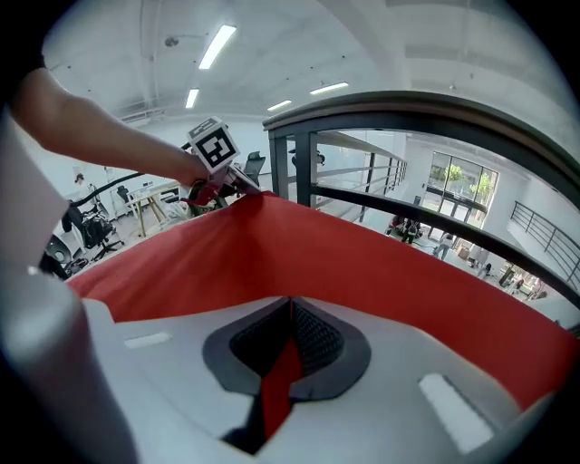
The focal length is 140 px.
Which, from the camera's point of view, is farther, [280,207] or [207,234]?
[280,207]

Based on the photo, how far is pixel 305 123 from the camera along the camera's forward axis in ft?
1.069

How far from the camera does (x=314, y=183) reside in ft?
1.426

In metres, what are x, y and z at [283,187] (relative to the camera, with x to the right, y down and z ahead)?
(-0.034, -0.183, 0.558)

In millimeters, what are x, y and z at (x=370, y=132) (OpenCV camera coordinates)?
(2544, -3172, 3526)

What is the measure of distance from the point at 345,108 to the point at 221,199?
106.6 centimetres

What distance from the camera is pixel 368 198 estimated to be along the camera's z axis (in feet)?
1.041

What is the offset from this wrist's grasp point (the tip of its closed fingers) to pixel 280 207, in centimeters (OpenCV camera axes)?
(-1.9, -11.0, 21.9)

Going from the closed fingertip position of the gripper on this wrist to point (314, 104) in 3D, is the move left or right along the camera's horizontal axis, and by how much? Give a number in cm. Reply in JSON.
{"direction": "right", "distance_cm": 6.7}

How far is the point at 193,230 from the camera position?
0.837 ft

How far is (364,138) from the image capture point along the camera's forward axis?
3.721 metres

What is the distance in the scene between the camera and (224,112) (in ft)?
13.556

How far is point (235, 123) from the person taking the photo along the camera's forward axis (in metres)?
4.657

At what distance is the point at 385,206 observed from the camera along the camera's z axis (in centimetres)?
29.3

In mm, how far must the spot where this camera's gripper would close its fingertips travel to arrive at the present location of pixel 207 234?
210

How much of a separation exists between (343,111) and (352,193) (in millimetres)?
204

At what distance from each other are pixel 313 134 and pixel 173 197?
841 mm

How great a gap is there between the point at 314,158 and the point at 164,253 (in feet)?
1.470

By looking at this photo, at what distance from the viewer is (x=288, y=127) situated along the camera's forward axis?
373mm

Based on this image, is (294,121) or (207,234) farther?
(294,121)

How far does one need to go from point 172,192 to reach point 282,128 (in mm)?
1313

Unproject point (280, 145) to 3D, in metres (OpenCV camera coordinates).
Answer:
(-0.041, -0.323, 0.471)

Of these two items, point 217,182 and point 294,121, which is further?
point 294,121

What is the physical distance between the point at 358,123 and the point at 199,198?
38.4cm
